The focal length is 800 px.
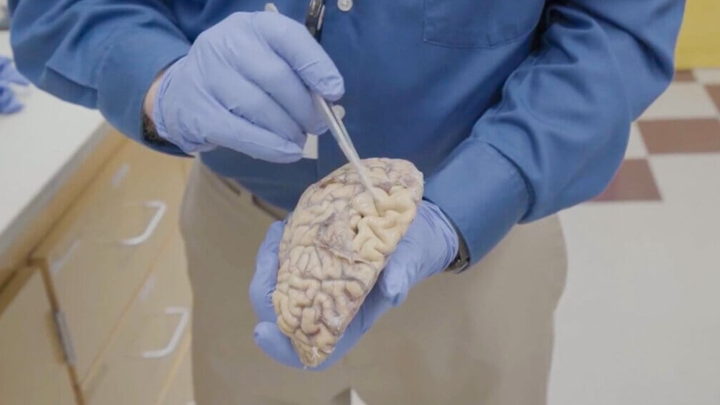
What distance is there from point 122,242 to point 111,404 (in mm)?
233

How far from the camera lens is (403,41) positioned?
69 centimetres

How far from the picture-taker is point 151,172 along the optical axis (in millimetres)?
1210

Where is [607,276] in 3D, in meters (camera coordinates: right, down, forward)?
(0.57, 0.17, 1.84)

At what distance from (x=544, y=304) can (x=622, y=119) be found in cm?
25

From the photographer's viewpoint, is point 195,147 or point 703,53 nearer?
point 195,147

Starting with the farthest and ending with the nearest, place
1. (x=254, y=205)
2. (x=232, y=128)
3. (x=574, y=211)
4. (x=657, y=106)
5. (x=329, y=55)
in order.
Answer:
(x=657, y=106) > (x=574, y=211) > (x=254, y=205) > (x=329, y=55) > (x=232, y=128)

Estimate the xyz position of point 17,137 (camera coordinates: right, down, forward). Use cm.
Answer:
(-40, -8, 93)

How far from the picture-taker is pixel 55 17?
0.74 metres

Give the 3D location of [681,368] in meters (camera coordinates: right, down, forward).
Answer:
(0.64, 0.33, 1.58)

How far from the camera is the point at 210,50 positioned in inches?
23.9

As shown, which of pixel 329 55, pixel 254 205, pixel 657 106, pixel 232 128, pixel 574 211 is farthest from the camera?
pixel 657 106

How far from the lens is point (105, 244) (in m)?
1.05

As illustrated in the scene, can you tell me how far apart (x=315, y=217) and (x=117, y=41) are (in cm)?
25

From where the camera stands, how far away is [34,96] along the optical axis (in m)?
1.03

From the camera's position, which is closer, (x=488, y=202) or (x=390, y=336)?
(x=488, y=202)

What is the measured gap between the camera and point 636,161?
226 centimetres

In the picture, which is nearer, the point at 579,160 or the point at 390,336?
the point at 579,160

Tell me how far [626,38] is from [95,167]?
2.15ft

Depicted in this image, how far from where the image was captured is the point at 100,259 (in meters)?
1.04

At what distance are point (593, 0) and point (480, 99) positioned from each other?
13 centimetres

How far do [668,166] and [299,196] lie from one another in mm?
1703

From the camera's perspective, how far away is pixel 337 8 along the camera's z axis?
2.26 ft
